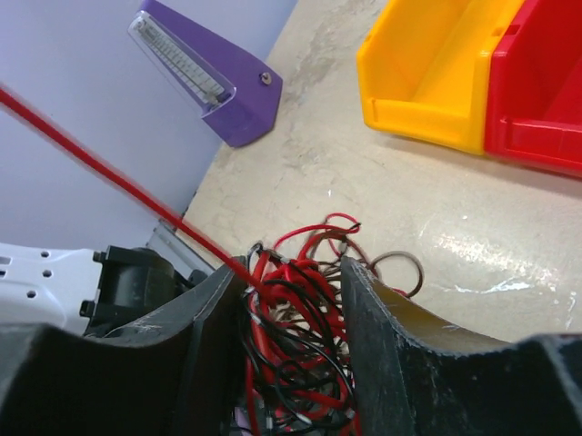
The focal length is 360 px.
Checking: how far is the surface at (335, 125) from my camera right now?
approximately 41.3 cm
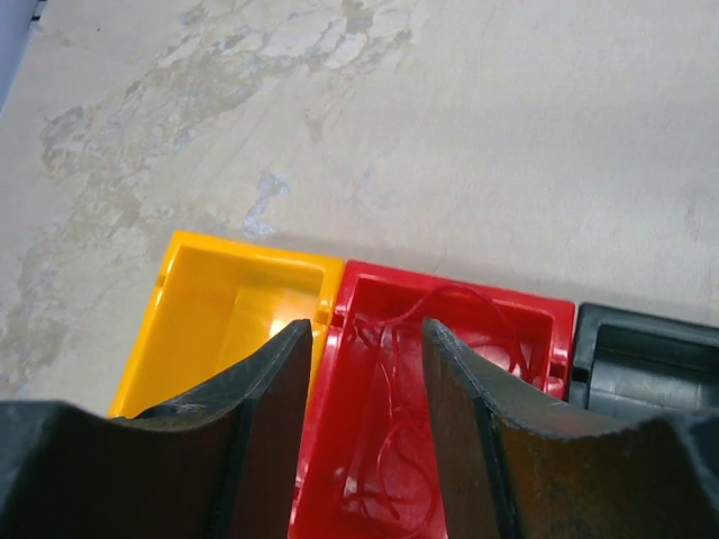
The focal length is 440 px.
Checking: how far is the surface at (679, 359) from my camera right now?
approximately 23.5 cm
